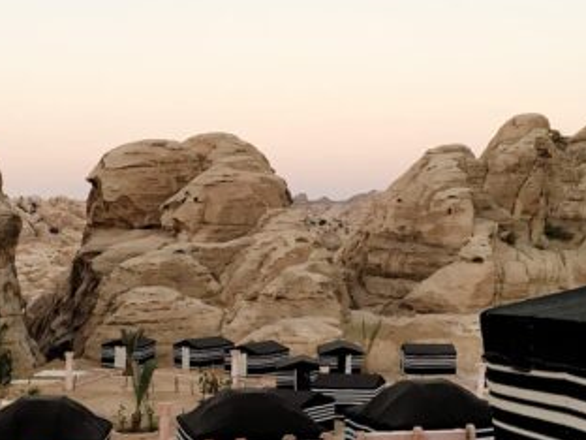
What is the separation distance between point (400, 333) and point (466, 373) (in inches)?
230

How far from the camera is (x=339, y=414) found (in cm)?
3646

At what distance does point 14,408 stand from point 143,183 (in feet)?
153

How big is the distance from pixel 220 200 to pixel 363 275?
11.3m

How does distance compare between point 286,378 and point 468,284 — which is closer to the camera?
point 286,378

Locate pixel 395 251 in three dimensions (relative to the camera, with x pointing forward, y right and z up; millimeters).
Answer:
(62369, 6626, -2051)

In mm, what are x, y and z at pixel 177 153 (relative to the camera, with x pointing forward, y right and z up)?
(71605, -9041, 5214)

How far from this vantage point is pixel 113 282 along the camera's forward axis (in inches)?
2393

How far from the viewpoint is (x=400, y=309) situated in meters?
59.4

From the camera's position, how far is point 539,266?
197 ft

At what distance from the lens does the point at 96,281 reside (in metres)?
65.3

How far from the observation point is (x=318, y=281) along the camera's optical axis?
5727 cm

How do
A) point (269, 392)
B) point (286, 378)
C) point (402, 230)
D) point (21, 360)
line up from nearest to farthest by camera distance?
point (269, 392) < point (286, 378) < point (21, 360) < point (402, 230)

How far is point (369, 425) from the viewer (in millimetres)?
25004

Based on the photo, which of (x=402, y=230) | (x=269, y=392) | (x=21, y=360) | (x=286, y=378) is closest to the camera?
(x=269, y=392)

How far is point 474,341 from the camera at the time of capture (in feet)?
175

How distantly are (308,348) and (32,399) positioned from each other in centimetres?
2947

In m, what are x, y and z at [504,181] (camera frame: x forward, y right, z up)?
(66.21, 14.37, 2.65)

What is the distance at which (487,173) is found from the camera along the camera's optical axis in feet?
221

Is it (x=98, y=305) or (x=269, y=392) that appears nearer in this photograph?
(x=269, y=392)

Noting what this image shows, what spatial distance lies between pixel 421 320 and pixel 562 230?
15.1 metres

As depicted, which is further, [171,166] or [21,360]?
[171,166]

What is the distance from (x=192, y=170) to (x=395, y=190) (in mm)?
16315
